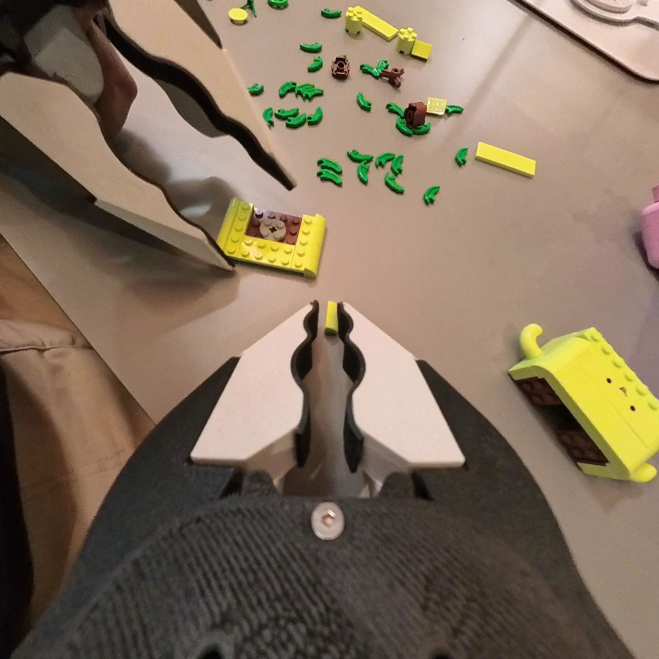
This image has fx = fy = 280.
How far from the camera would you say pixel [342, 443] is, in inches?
5.7 in
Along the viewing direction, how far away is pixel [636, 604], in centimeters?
13.4 cm
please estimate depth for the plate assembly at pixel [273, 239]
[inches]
6.7 in
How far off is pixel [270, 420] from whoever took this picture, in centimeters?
7.3 cm
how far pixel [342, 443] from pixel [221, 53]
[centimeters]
19.3 cm
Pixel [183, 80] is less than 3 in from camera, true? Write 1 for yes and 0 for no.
0
